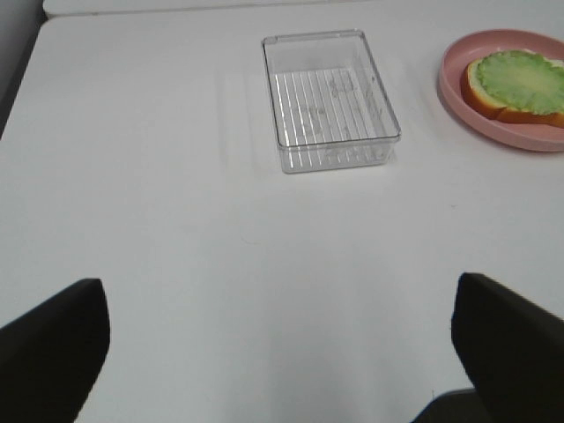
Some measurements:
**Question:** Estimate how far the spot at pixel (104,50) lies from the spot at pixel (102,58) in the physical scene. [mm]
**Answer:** About 17 mm apart.

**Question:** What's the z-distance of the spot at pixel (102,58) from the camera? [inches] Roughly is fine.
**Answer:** 24 in, roughly.

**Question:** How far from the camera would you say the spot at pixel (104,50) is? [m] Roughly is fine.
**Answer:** The camera is 0.61 m from the spot at pixel (104,50).

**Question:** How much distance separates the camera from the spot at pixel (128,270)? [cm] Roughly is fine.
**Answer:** Its depth is about 41 cm.

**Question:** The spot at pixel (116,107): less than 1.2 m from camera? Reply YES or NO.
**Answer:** YES

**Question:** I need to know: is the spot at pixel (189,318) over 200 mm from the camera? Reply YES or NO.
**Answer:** YES

